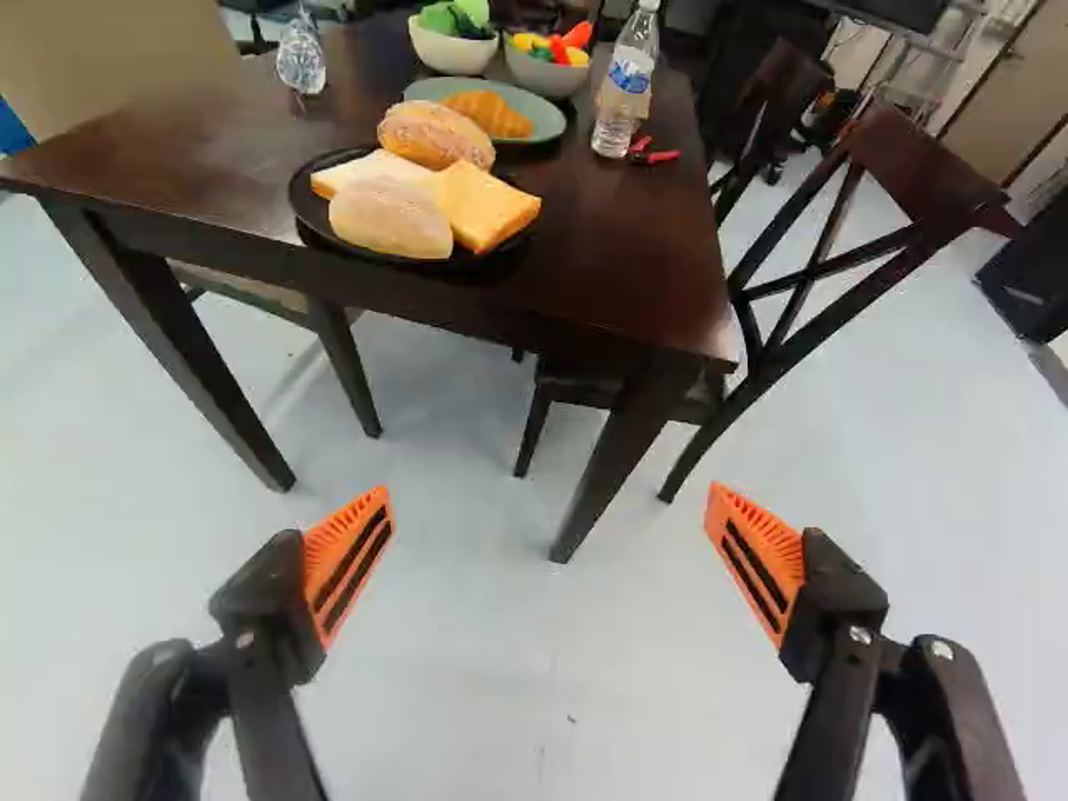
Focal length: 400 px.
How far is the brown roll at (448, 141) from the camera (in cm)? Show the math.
True size ≈ 12.8 cm
Opposite edges: (386, 114), (493, 162)
Size in the image = √((493 - 386)² + (162 - 114)²) = 117 px
Depth = focal length · true size / size in the image = 400 · 12.8 / 117 = 43.8 cm
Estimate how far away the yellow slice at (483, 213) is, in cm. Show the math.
True size ≈ 9.1 cm
Opposite edges: (438, 189), (517, 231)
Size in the image = √((517 - 438)² + (231 - 189)²) = 89 px
Depth = focal length · true size / size in the image = 400 · 9.1 / 89 = 40.9 cm
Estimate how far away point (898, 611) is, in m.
1.026
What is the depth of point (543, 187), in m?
0.536
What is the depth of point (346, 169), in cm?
43.2
